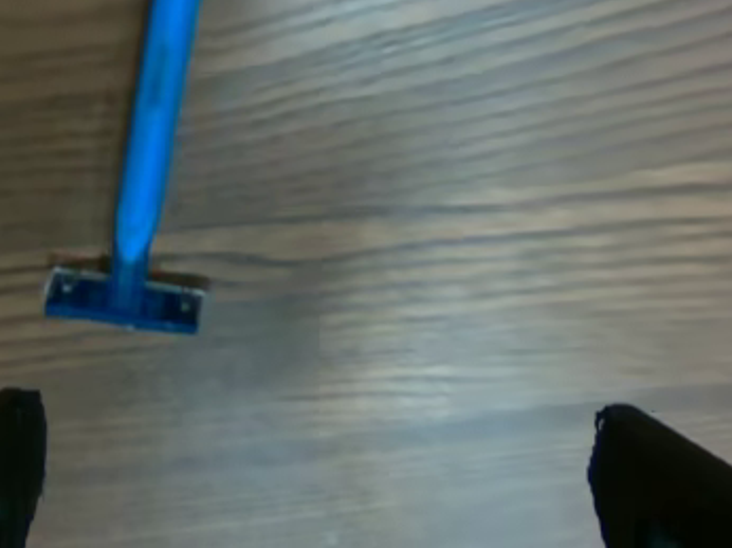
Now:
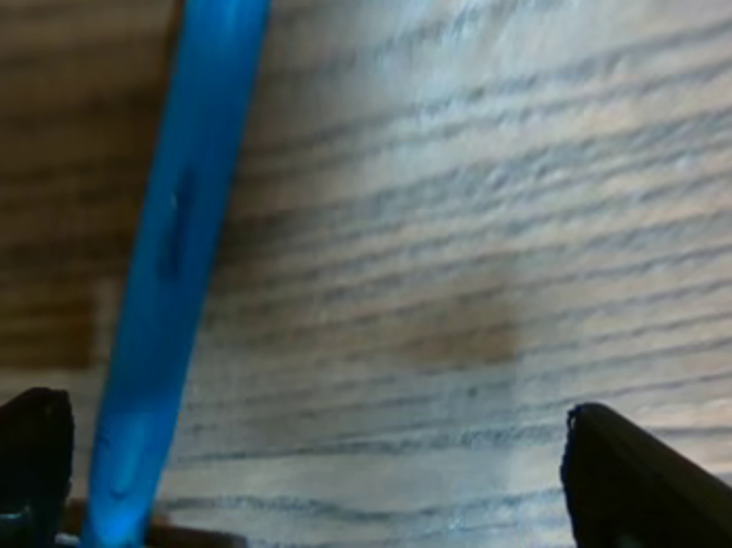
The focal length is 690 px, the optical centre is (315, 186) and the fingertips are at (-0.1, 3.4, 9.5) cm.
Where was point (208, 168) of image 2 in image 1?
[175, 44]
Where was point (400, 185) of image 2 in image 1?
[292, 56]
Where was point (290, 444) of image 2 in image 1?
[232, 218]
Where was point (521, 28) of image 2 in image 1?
out of view
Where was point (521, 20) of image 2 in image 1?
out of view
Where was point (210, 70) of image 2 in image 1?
out of view
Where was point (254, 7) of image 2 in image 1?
out of view
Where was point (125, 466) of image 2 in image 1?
[136, 214]
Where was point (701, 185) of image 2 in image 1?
[476, 54]
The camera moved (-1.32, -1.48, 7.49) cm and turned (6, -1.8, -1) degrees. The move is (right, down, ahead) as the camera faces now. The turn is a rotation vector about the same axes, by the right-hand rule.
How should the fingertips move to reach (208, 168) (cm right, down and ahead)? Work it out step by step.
Same point in image 1: (175, 44)
Lens distortion: small
Without the rotation = (175, 44) rotated by (-6, 1.8, 1) degrees = (201, 116)
Shift in y = 116 - 168 = -52 px
Pixels from centre = 116 - 186 = -70 px
Depth = (focal length * move down - pixels from centre * move ahead) / shift = (690 * (-1.48) - (-70) * 7.49) / (-52) = (-1021.2 - (-524.3)) / (-52) = -496.9 / (-52) = 9.6 cm
Right of the camera = (x - centre x) * depth / focal length = (208 - 315) * 9.6 / 690 = -1.5 cm
Down from the camera = (y - centre y) * depth / focal length = (168 - 186) * 9.6 / 690 = -0.3 cm
From the fingertips = (right, down, depth) - fingertips = (-1.5, -0.3, 9.6) - (-0.1, 3.4, 9.5) = (-1.4, -3.7, 0.1) cm
Would closing now pinch that exact spot? no
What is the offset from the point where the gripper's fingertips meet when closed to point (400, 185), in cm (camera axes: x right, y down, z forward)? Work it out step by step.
Same point in image 1: (292, 56)
Lens distortion: small
Without the rotation = (292, 56) rotated by (-6, 1.8, 1) degrees = (315, 130)
Shift in x = 315 - 400 = -85 px
Pixels from centre = 315 - 315 = 0 px
Depth = (focal length * move right - pixels from centre * move ahead) / shift = (690 * (-1.32) - 0 * 7.49) / (-85) = (-910.8 - 0) / (-85) = -910.8 / (-85) = 10.7 cm
Right of the camera = (x - centre x) * depth / focal length = (400 - 315) * 10.7 / 690 = 1.3 cm
Down from the camera = (y - centre y) * depth / focal length = (185 - 186) * 10.7 / 690 = 0.0 cm
From the fingertips = (right, down, depth) - fingertips = (1.3, 0.0, 10.7) - (-0.1, 3.4, 9.5) = (1.4, -3.4, 1.2) cm
Would closing now pinch that exact spot? no
